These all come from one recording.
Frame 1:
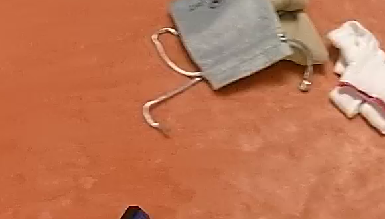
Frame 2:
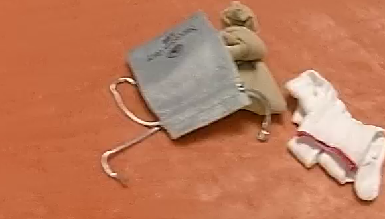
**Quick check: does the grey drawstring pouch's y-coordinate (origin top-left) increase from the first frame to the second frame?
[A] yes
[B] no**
A

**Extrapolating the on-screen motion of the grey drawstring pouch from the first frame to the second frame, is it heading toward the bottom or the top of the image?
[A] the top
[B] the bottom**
B

